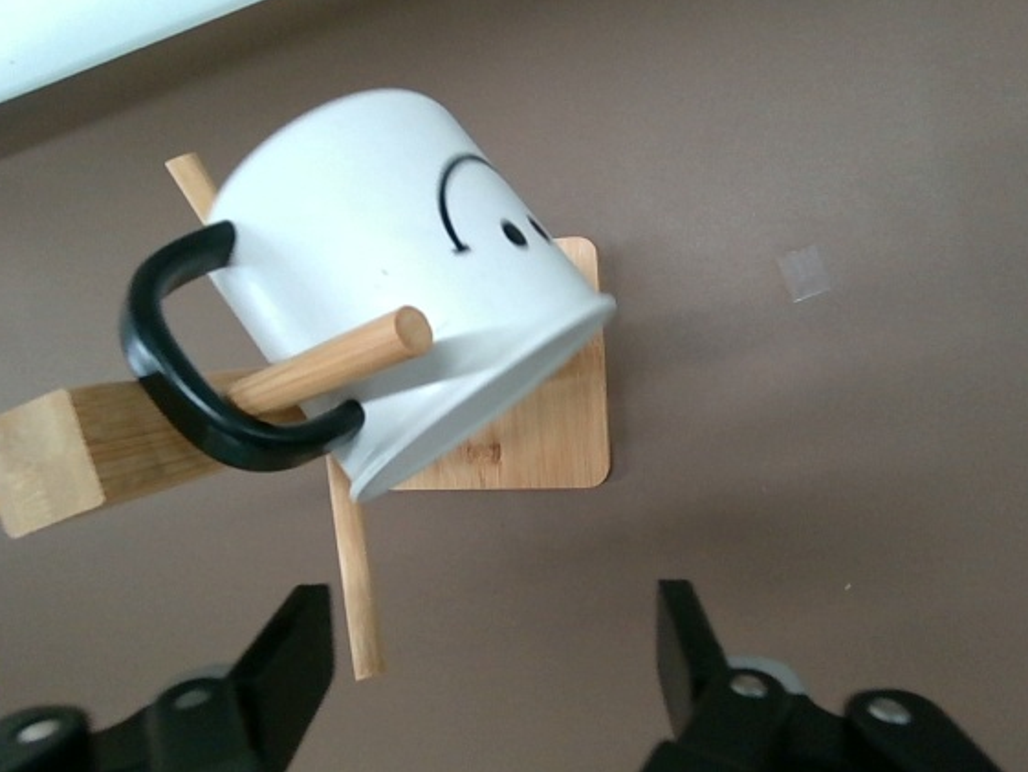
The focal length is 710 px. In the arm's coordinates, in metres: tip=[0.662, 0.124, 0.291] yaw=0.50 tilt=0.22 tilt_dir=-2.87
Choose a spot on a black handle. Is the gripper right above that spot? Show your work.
Black handle: pixel (244, 442)
Where the gripper would land: (625, 420)
Offset right in the image ≈ -0.049 m
Offset up in the image ≈ 0.042 m (as if seen from straight overhead; perspective puts the point's pixel below the landing spot)
Image right, in the arm's axes = (cos(yaw), sin(yaw)) = (cos(0.50), sin(0.50)) = (0.878, 0.479)
Image up, in the arm's axes = (-sin(yaw), cos(yaw)) = (-0.479, 0.878)
Move = offset right × image right + offset up × image up = -0.049 × (0.878, 0.479) + 0.042 × (-0.479, 0.878) = (-0.063, 0.013) m
Goal = tip + move = (0.662, 0.124) + (-0.063, 0.013) = (0.599, 0.137) m
Length of the move = √((-0.063)² + 0.013²) = 0.064 m
Lined up (within 0.02 m)? 0.064 ≥ 0.02, so no
